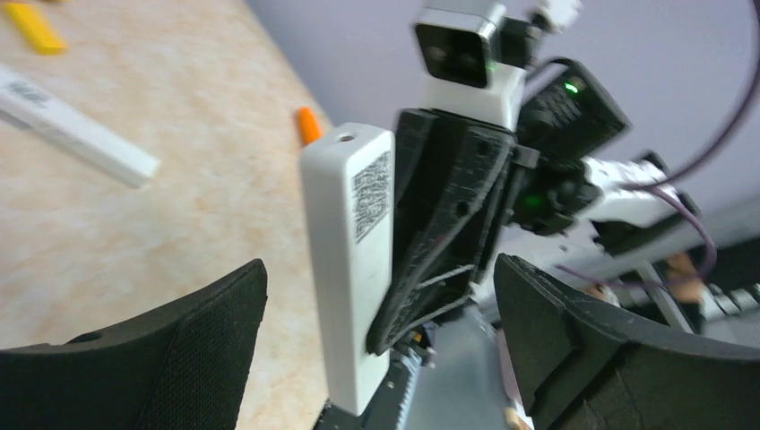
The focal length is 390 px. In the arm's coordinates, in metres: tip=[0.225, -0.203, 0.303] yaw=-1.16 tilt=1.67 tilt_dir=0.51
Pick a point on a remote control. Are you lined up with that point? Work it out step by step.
Remote control: pixel (345, 270)
Going straight down, the gripper lands at: (358, 282)
Offset right in the picture ≈ -0.010 m
Offset up in the picture ≈ -0.003 m
Picture right, in the arm's axes = (cos(yaw), sin(yaw)) = (cos(-1.16), sin(-1.16)) = (0.399, -0.917)
Picture up, in the arm's axes = (-sin(yaw), cos(yaw)) = (0.917, 0.399)
Move = offset right × picture right + offset up × picture up = -0.010 × (0.399, -0.917) + (-0.003) × (0.917, 0.399) = (-0.007, 0.008) m
New position = tip + move = (0.225, -0.203) + (-0.007, 0.008) = (0.218, -0.195) m
Length of the move = √((-0.007)² + 0.008²) = 0.011 m
Lined up (within 0.02 m)? 0.011 < 0.02, so yes
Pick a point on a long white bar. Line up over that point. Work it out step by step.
Long white bar: pixel (76, 134)
Going straight down, the gripper lands at: (358, 282)
Offset right in the picture ≈ -0.141 m
Offset up in the picture ≈ 0.212 m
Picture right, in the arm's axes = (cos(yaw), sin(yaw)) = (cos(-1.16), sin(-1.16)) = (0.399, -0.917)
Picture up, in the arm's axes = (-sin(yaw), cos(yaw)) = (0.917, 0.399)
Move = offset right × picture right + offset up × picture up = -0.141 × (0.399, -0.917) + 0.212 × (0.917, 0.399) = (0.138, 0.214) m
New position = tip + move = (0.225, -0.203) + (0.138, 0.214) = (0.363, 0.011) m
Length of the move = √(0.138² + 0.214²) = 0.255 m
Lined up to begin with (within 0.02 m)? 0.255 ≥ 0.02, so no
